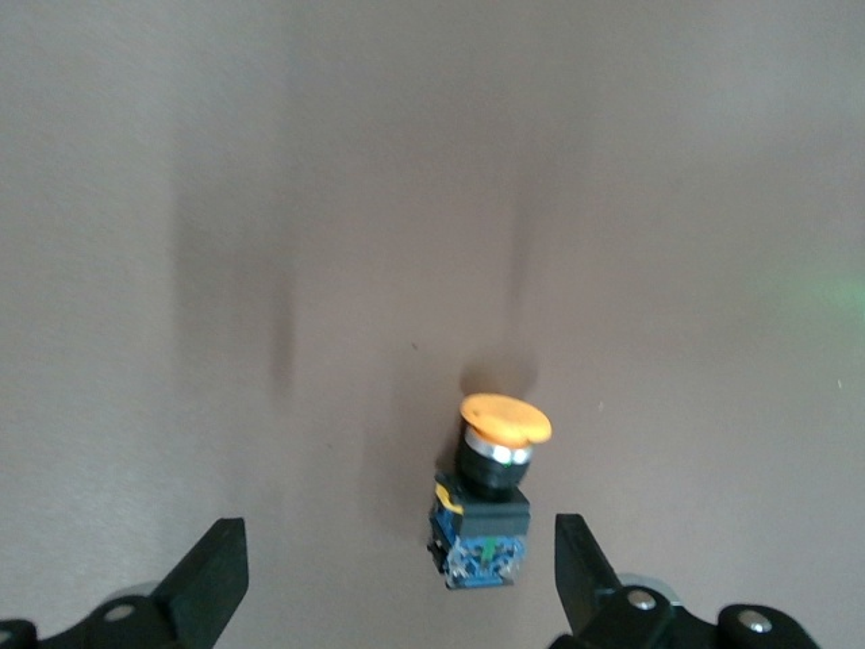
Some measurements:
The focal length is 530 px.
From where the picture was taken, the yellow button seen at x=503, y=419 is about 21.6cm away.
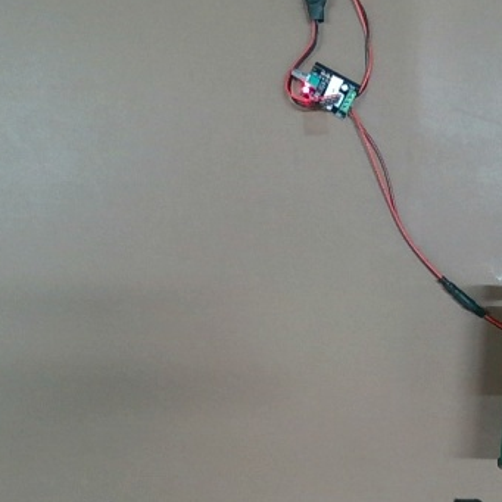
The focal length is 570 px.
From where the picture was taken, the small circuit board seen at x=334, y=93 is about 54.3cm away.
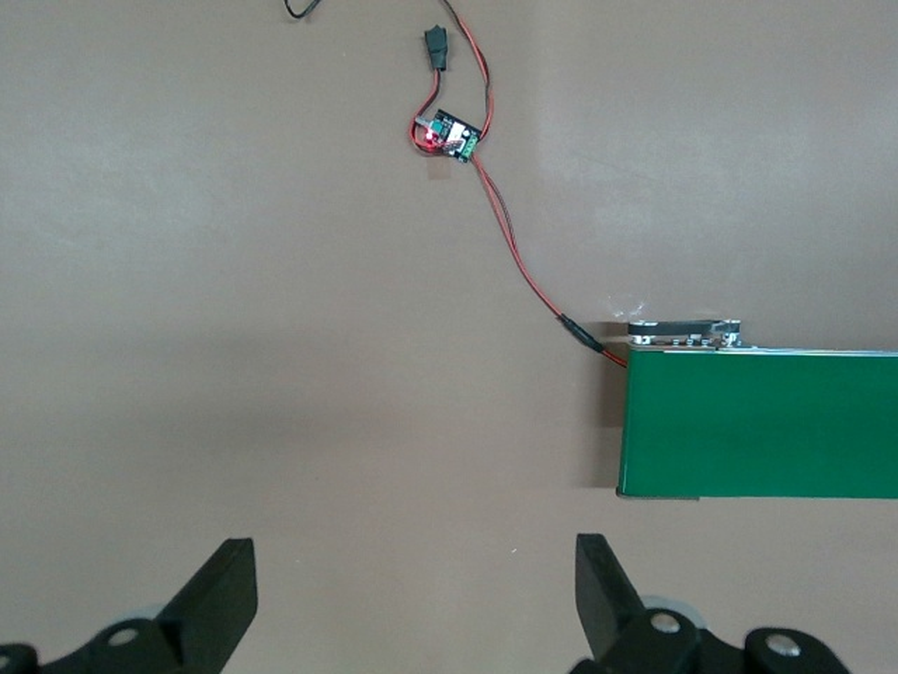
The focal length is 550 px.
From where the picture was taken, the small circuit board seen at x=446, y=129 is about 53.9cm away.
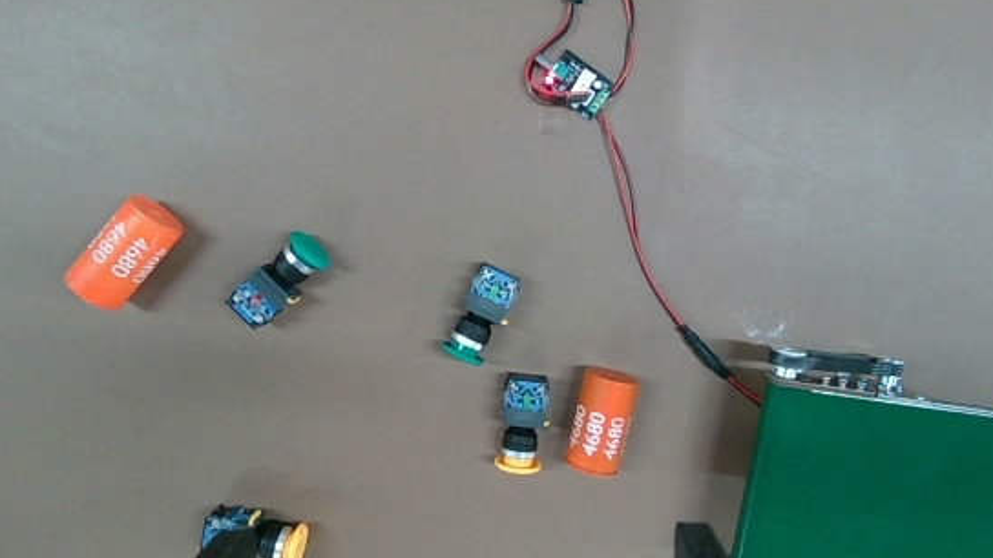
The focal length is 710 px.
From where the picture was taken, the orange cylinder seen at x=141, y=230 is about 52.3cm away.
